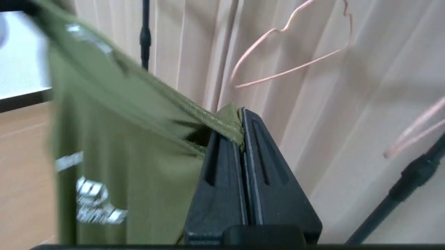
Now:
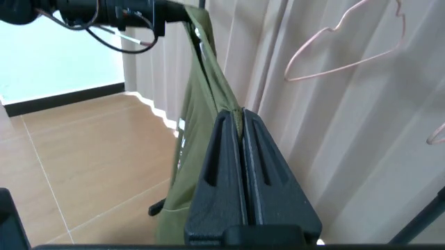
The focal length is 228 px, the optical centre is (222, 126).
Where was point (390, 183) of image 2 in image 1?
[345, 176]
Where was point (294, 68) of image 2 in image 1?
[248, 67]
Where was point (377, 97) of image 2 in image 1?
[331, 94]
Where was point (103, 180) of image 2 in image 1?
[49, 198]
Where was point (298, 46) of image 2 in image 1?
[253, 43]
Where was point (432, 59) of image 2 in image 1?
[377, 57]
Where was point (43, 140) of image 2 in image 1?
out of view
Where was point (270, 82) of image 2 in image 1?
[226, 81]
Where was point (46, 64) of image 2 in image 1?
out of view
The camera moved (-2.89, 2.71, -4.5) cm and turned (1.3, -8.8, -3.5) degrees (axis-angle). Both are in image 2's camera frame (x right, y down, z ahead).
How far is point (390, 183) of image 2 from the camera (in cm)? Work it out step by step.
Same point in image 1: (345, 176)
Lens distortion: small
With the camera's turn undone = (345, 176) rotated by (-1.3, 8.8, 3.5) degrees = (392, 196)
Parallax in y = 196 − 183 = 13 px
Pixels from centre = 196 − 126 = 70 px
Depth = (focal length × move down − pixels from centre × move ahead) ÷ parallax = (228 × 2.71 − 70 × (-4.5)) ÷ 13 = (617.88 − (-315)) ÷ 13 = 932.88 ÷ 13 = 71.8 cm
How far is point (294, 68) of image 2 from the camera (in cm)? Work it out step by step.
Same point in image 1: (248, 67)
Lens distortion: small
With the camera's turn undone = (248, 67) rotated by (-1.3, 8.8, 3.5) degrees = (288, 74)
Parallax in x = 288 − 294 = -6 px, too small to triangulate
Estimated depth ≈ 79.5 cm
